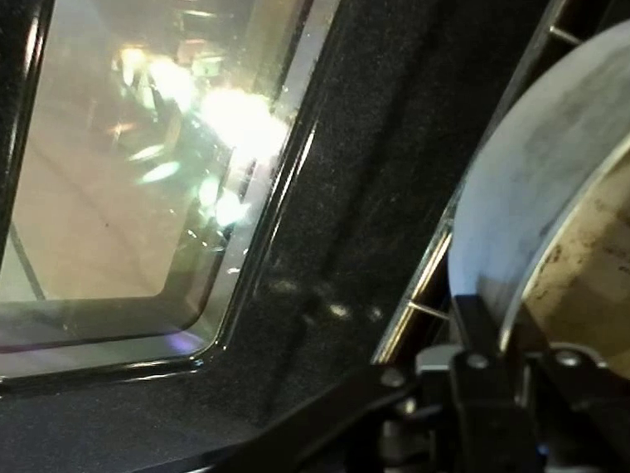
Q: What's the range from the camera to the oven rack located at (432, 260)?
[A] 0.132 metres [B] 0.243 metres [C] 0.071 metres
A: [B]
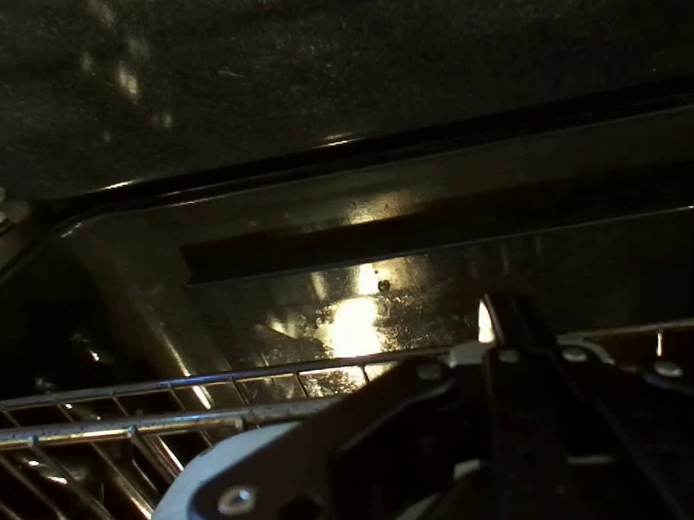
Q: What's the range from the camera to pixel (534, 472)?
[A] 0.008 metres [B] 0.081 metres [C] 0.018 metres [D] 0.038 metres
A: [B]
